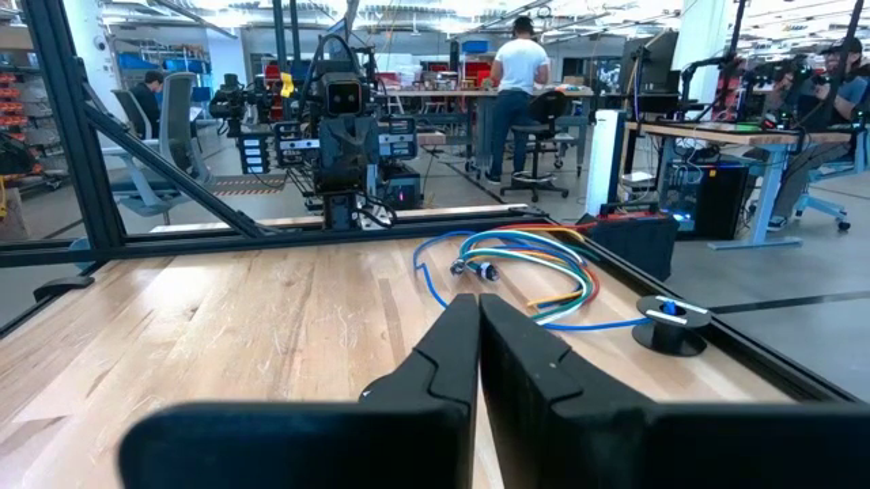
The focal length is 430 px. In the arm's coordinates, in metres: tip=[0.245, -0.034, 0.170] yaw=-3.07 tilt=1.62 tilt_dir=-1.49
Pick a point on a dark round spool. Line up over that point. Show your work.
Dark round spool: at (666, 337)
Going straight down, the gripper lands: below the picture
Offset right in the picture ≈ 0.221 m
Offset up in the picture ≈ 0.283 m
Picture right, in the arm's axes = (cos(yaw), sin(yaw)) = (cos(-3.07), sin(-3.07)) = (-0.997, -0.072)
Picture up, in the arm's axes = (-sin(yaw), cos(yaw)) = (0.072, -0.997)
Move = offset right * picture right + offset up * picture up = 0.221 * (-0.997, -0.072) + 0.283 * (0.072, -0.997) = (-0.200, -0.298) m
Target = tip + move = (0.245, -0.034) + (-0.200, -0.298) = (0.045, -0.332) m
Length of the move = sqrt((-0.200)^2 + (-0.298)^2) = 0.359 m
Lined up before moving (within 0.02 m)? 0.359 >= 0.02, so no
